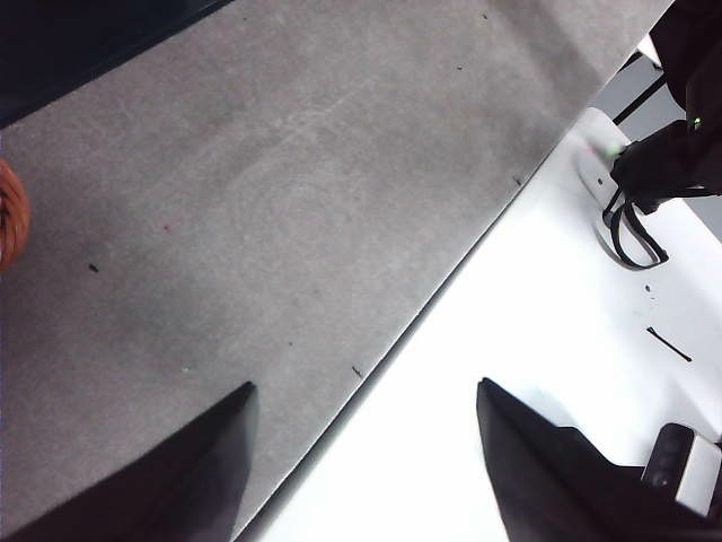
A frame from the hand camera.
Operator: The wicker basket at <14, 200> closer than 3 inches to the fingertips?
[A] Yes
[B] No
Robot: B
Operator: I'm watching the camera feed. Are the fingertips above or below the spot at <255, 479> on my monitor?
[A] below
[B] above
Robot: B
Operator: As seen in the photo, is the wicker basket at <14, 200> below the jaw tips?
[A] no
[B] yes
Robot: A
